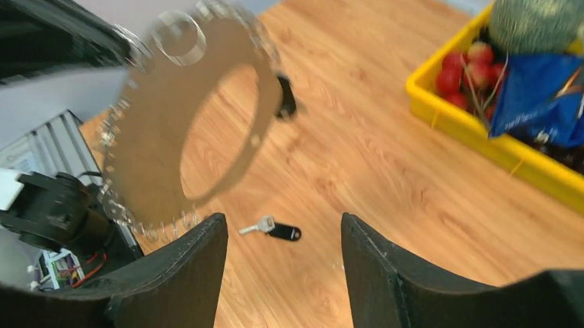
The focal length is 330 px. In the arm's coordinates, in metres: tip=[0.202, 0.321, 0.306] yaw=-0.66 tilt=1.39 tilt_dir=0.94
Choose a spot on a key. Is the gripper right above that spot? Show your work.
Key: at (264, 226)
Going straight down, the gripper lands at: (318, 310)
Error right in the image ≈ -0.070 m
Error up in the image ≈ 0.114 m
Image right, in the arm's axes = (cos(yaw), sin(yaw)) = (cos(-0.66), sin(-0.66)) = (0.790, -0.613)
Image up, in the arm's axes = (-sin(yaw), cos(yaw)) = (0.613, 0.790)
Move = error right × image right + error up × image up = -0.070 × (0.790, -0.613) + 0.114 × (0.613, 0.790) = (0.015, 0.133) m
Goal = tip + move = (0.202, 0.321) + (0.015, 0.133) = (0.217, 0.454) m
Distance to move = √(0.015² + 0.133²) = 0.134 m
Lined up (within 0.02 m)? 0.134 ≥ 0.02, so no
